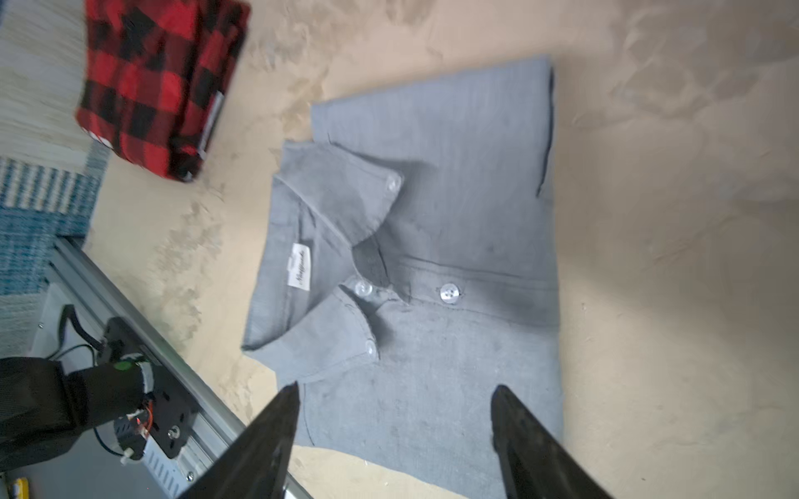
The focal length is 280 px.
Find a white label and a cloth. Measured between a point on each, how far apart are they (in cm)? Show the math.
White label: pixel (301, 252), depth ≈ 21.8 cm
Cloth: pixel (414, 200), depth ≈ 18.4 cm
Difference in the image plane ≈ 9.2 cm
Depth difference = 21.8 - 18.4 = 3.4 cm
Total distance = √(difference in the image plane² + depth difference²) = √(9.2² + 3.4²) = 9.8 cm
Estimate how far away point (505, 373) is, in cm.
16.6
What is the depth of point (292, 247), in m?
0.220
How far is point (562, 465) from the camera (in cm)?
6.3
